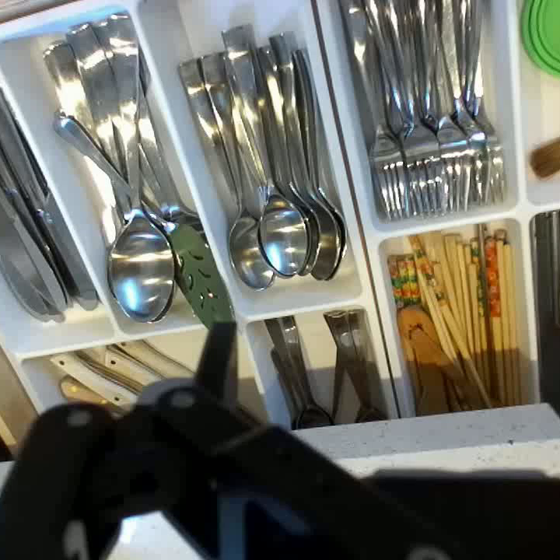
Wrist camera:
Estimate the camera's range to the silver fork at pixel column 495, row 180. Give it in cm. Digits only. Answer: 44.1
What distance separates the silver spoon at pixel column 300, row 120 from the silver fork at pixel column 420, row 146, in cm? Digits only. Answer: 9.5
